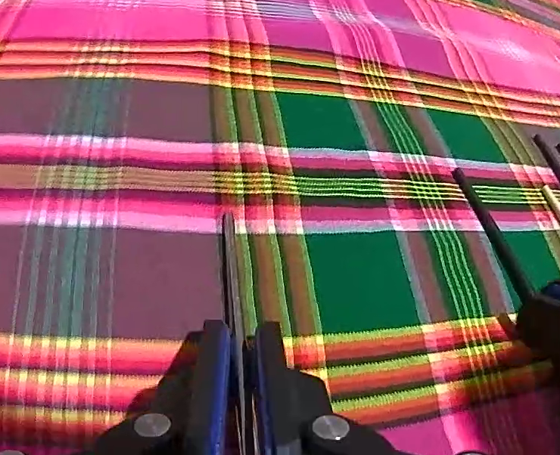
1. So how far is pixel (95, 364) from pixel (33, 41) (inches)? Just the number.
6.2
2. In terms of distance to the camera, which is greater: pixel (95, 364) or pixel (337, 45)?
pixel (337, 45)
3. Give the depth of pixel (33, 41) relative to the camera. In inches, please. Just the number.
7.2
4. What's the distance from my viewpoint to pixel (292, 35) (inches)? Just the number.
9.0
5. Say which is more distant from the camera: pixel (362, 1) or pixel (9, 358).
pixel (362, 1)
6. From pixel (292, 35), how far is pixel (260, 317) (inches)? Just the number.
6.2
7. What is the distance between the camera and pixel (260, 317) (inches)? Just the number.
5.3
